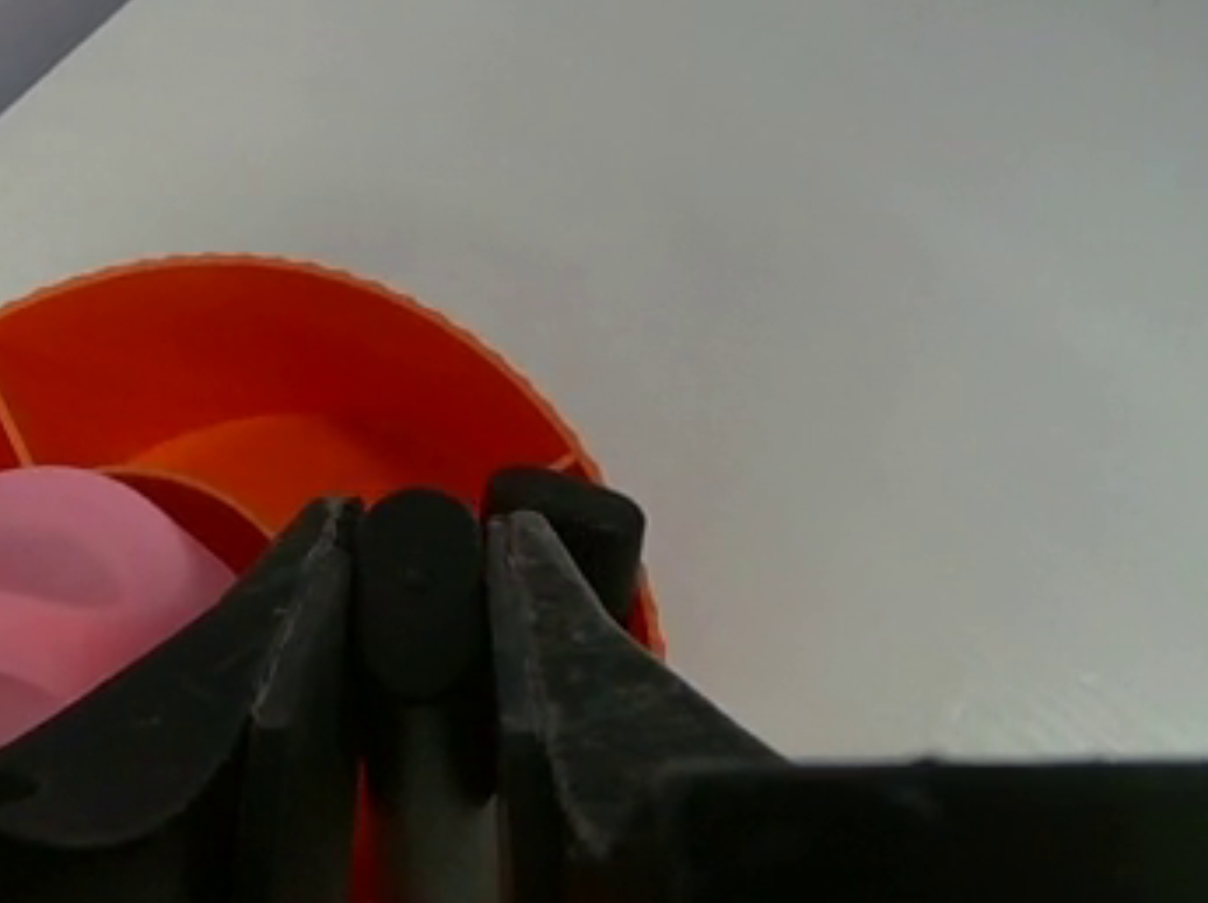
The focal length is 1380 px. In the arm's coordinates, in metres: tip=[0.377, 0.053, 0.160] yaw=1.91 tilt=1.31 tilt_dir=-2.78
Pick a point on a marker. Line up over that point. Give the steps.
Marker: pixel (421, 600)
Spot straight below the gripper: (429, 533)
Gap right in the image ≈ 0.003 m
Gap up in the image ≈ -0.016 m
Image right, in the arm's axes = (cos(yaw), sin(yaw)) = (cos(1.91), sin(1.91)) = (-0.333, 0.943)
Image up, in the arm's axes = (-sin(yaw), cos(yaw)) = (-0.943, -0.333)
Move = gap right × image right + gap up × image up = 0.003 × (-0.333, 0.943) + (-0.016) × (-0.943, -0.333) = (0.014, 0.008) m
Goal = tip + move = (0.377, 0.053) + (0.014, 0.008) = (0.391, 0.061) m
Length of the move = √(0.014² + 0.008²) = 0.016 m
Lined up already (within 0.02 m)? 0.016 < 0.02, so yes
